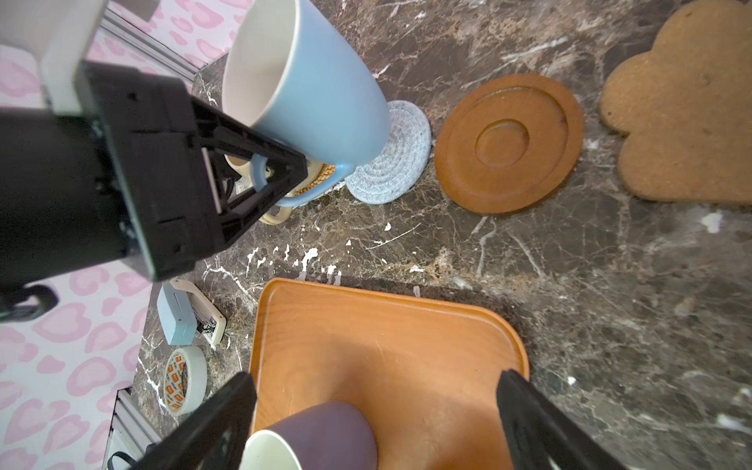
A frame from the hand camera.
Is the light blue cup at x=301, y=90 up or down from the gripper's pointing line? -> Up.
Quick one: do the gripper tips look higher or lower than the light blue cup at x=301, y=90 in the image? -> Lower.
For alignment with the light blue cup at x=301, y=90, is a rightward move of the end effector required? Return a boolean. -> False
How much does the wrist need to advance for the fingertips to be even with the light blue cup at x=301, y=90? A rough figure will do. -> ~10 cm.
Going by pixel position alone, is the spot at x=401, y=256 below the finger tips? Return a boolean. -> False.
